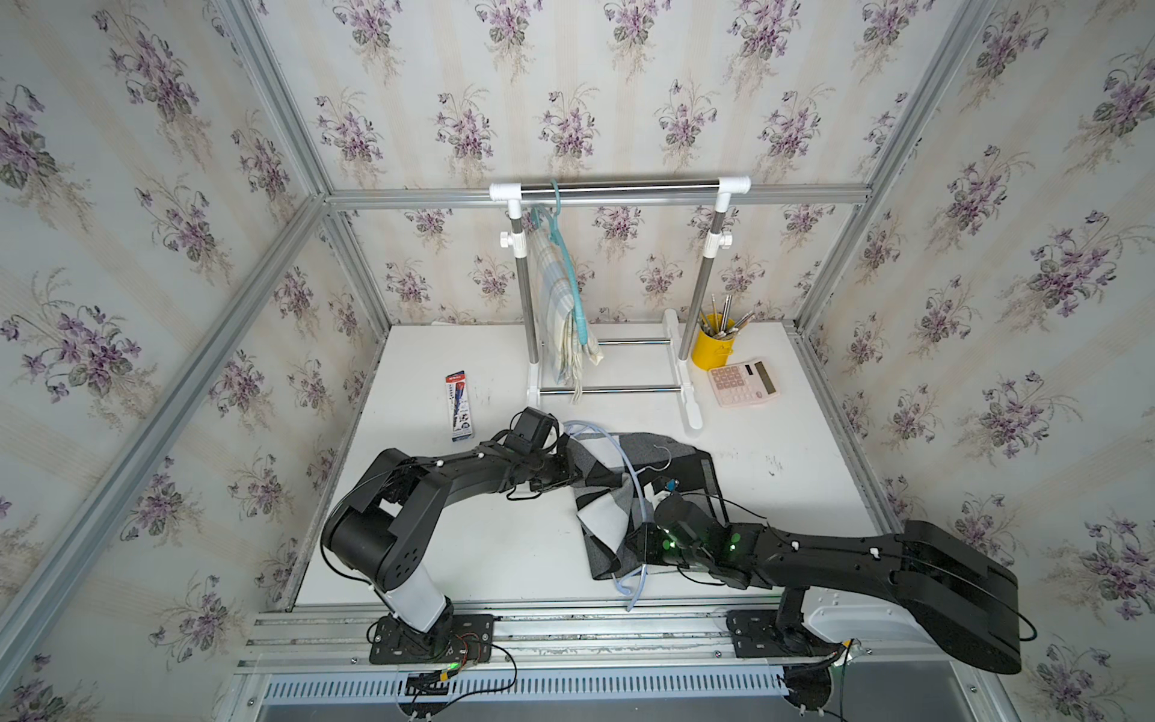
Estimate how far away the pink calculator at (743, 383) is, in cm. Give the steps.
Real size ≈ 14.2 cm
Opposite edges: (714, 389), (772, 377)
Apparent size = √((772 - 714)² + (389 - 377)²) = 59 px
Focal length ≈ 440 px
Distance = focal length × real size / apparent size = 440 × 14.2 / 59 = 105.9 cm
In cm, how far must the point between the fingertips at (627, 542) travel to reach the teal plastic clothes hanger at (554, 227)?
60.2
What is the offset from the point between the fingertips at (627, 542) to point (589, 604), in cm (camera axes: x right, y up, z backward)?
-7.1, -10.5, 2.5
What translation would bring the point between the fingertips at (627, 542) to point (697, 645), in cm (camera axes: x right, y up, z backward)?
10.9, -13.8, 9.0
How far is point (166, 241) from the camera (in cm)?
61.4
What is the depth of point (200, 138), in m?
0.667
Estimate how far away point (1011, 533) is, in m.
0.704
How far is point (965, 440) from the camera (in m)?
0.787
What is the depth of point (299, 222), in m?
0.864
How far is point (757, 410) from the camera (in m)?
1.051
